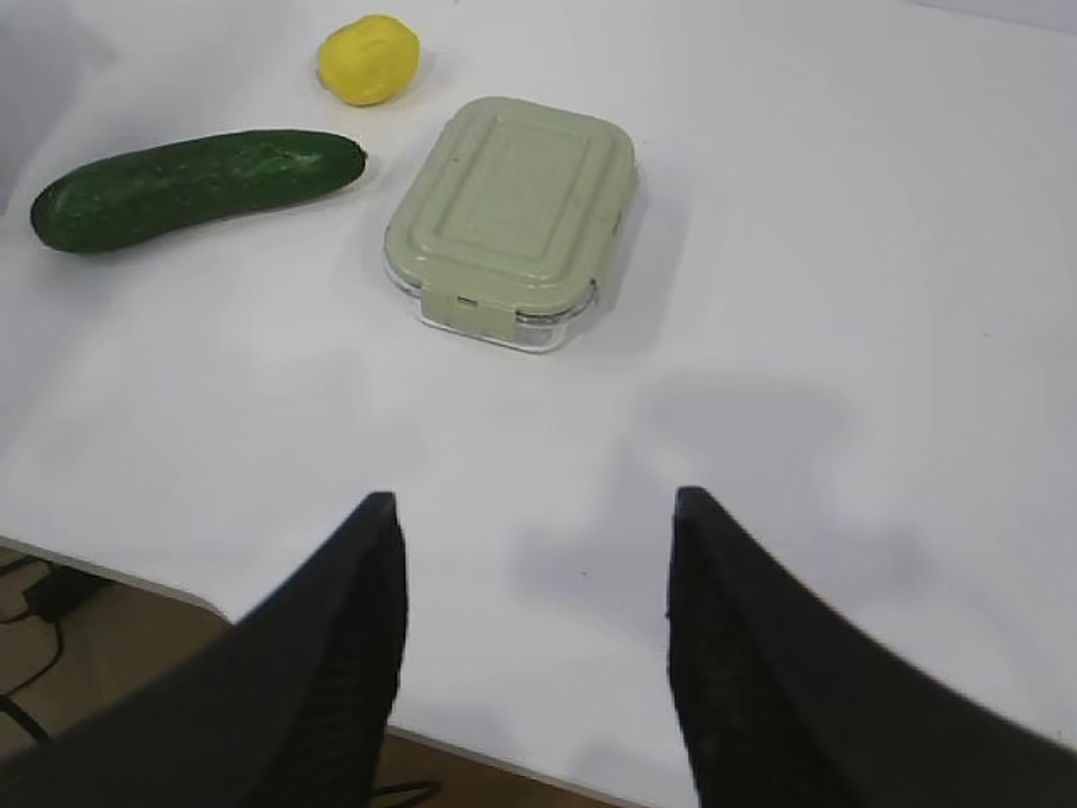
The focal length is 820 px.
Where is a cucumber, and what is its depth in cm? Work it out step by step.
Location: (194, 186)
Endpoints: (187, 142), (207, 222)
Apparent size = √((207 - 187)² + (222 - 142)²) = 82 px
Physical size ≈ 4.1 cm
Depth = focal length × physical size / apparent size = 820 × 4.1 / 82 = 41.0 cm
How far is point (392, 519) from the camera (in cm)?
10.8
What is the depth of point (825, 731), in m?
0.065
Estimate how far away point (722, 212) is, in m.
0.481
